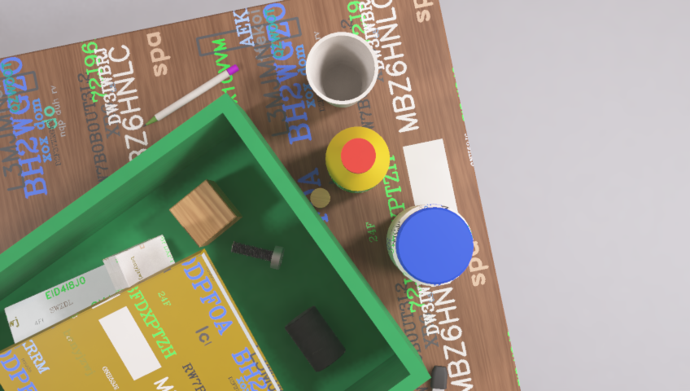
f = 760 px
Question: Need depth of the pen @ (193,94) from the camera. In centimetres, please. Format: JSON
Answer: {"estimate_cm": 76.2}

Question: I need the actual distance from point (77,287) to the coin @ (320,198), not the on-screen one. In centimetres, please. Format: JSON
Answer: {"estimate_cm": 25.1}

Question: Please compute the straight-line distance between point (250,42) and the block @ (206,213). In centimetres, please. Format: JSON
Answer: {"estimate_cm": 18.4}

Question: What's the camera depth reading for the coin @ (320,198)? In centimetres, please. Format: JSON
Answer: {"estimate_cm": 76.5}

Question: which one closer to camera, point (224,360) or the bolt @ (260,253)? Format: JSON
Answer: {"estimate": "point (224,360)"}

Question: The bolt @ (260,253) from point (224,360), distance? In centimetres, please. Format: JSON
Answer: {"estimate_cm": 13.1}

Question: Could you tell me how far apart the pen @ (193,94) and point (239,155) really are? In centimetres, please. Format: JSON
Answer: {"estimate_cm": 7.7}

